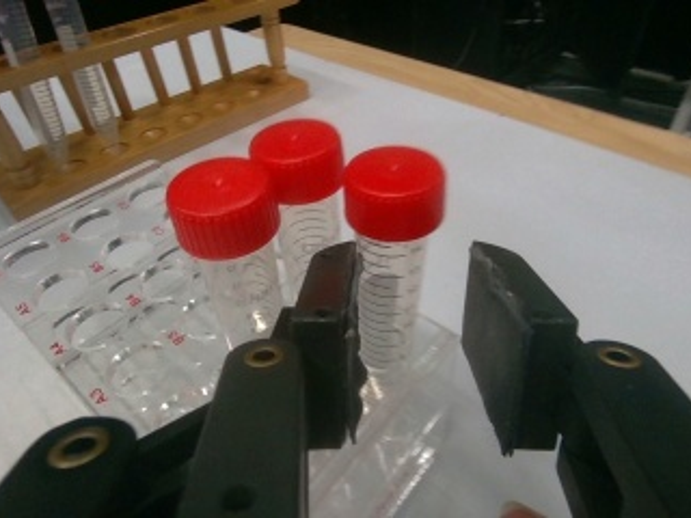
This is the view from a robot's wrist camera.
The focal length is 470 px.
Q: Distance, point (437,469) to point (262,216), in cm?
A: 13.0 centimeters
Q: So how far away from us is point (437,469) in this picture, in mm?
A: 173 millimeters
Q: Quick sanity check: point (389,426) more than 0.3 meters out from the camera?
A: No
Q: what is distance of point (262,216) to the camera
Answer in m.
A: 0.091 meters
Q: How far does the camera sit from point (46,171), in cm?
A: 32.0 centimeters
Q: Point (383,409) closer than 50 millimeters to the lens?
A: No
